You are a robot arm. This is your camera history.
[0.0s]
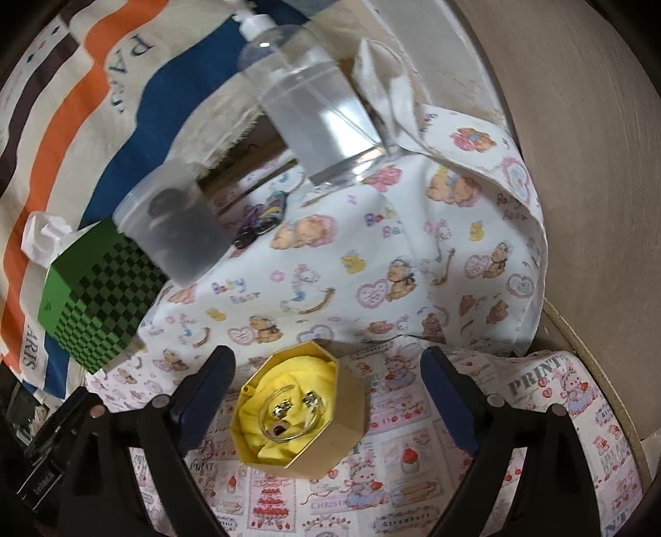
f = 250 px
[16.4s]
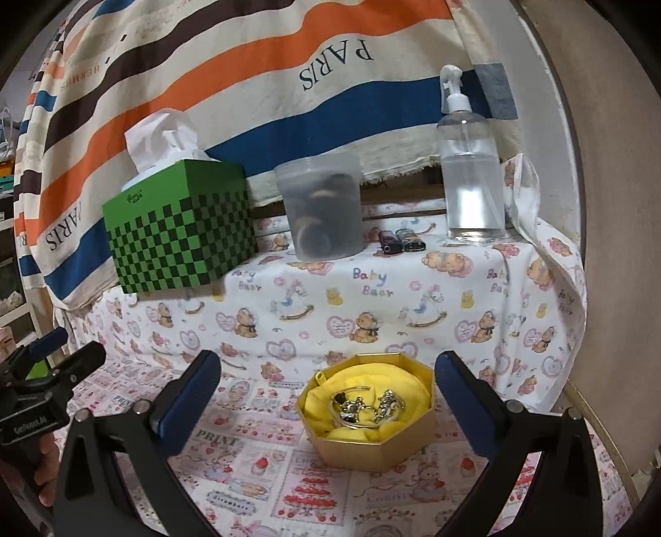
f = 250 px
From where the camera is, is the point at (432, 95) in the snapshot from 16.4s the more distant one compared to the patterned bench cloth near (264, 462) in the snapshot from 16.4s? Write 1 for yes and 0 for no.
1
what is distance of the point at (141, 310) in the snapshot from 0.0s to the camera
Close to 0.247 m.
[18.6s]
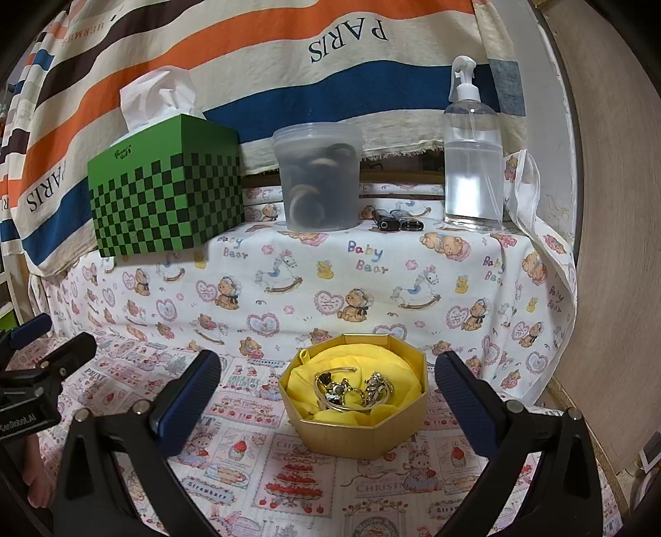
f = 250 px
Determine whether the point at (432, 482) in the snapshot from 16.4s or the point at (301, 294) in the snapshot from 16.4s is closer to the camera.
The point at (432, 482) in the snapshot from 16.4s is closest.
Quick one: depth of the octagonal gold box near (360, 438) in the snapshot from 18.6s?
The octagonal gold box near (360, 438) in the snapshot from 18.6s sits about 0.140 m away.
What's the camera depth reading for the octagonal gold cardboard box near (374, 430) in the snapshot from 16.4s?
It's about 0.165 m away.
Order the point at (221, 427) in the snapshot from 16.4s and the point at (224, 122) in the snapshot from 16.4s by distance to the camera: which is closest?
Going with the point at (221, 427) in the snapshot from 16.4s.
